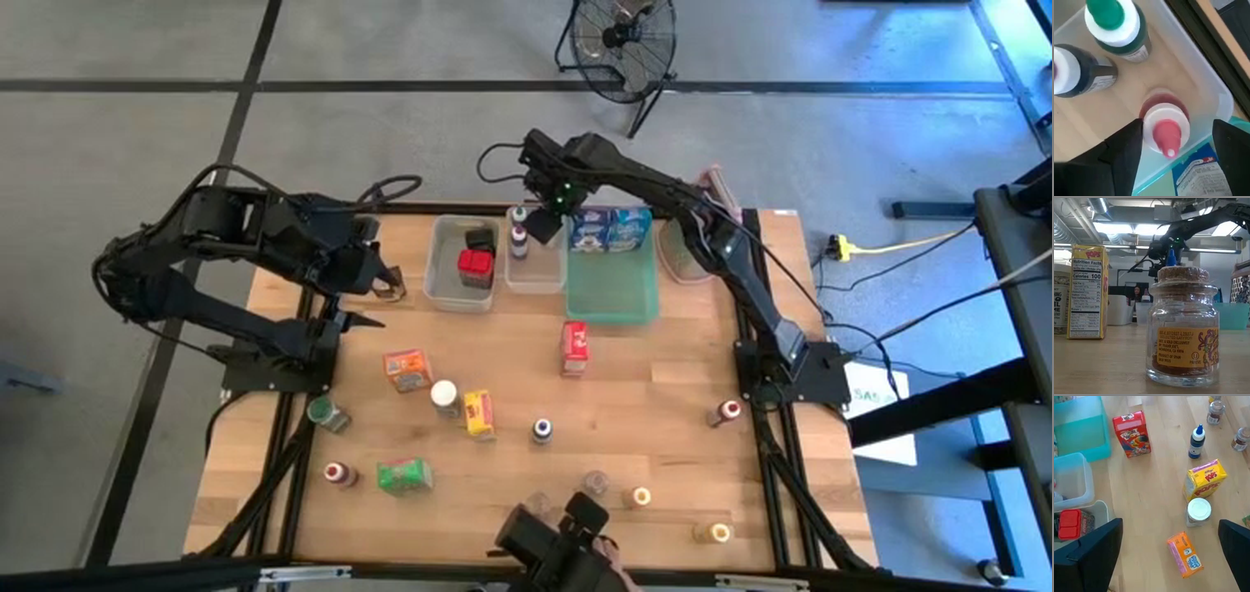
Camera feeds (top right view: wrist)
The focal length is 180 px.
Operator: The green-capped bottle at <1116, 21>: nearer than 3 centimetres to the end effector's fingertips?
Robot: no
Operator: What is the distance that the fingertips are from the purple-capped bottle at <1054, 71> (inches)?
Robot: about 3.0 inches
